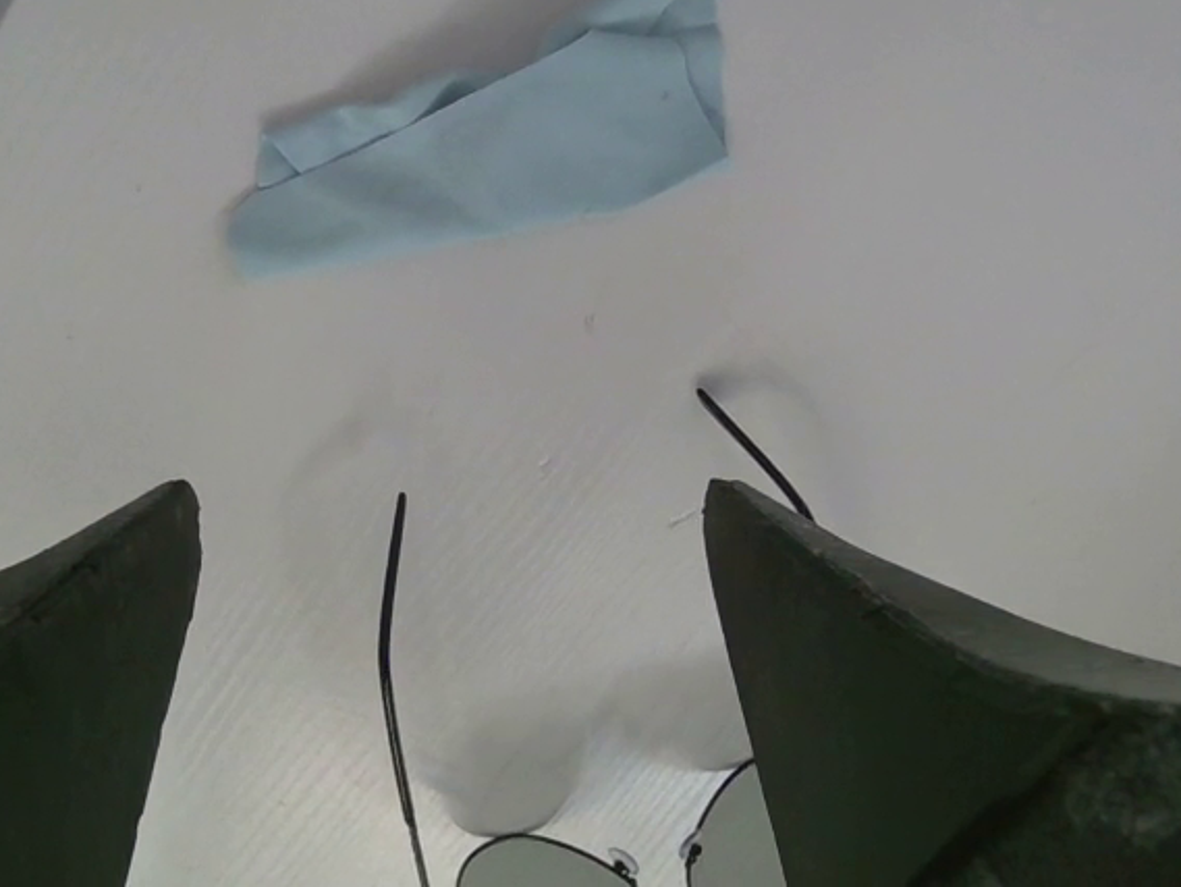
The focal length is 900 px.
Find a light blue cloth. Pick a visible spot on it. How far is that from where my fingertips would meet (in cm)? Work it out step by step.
Where the fingertips would meet: at (450, 501), depth ≈ 14.9 cm
Light blue cloth: at (544, 144), depth ≈ 24.0 cm
Ahead = object depth − fingertip depth = 24.0 − 14.9 = 9.1 cm
Right of the fingertips ≈ 2.4 cm
Down from the fingertips ≈ -8.5 cm
Total distance = √(ahead² + right² + down²) = √(9.1² + 2.4² + (-8.5)²) = 12.7 cm
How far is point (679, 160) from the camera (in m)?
0.252
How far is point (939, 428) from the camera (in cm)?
28.7
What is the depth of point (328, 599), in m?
0.282
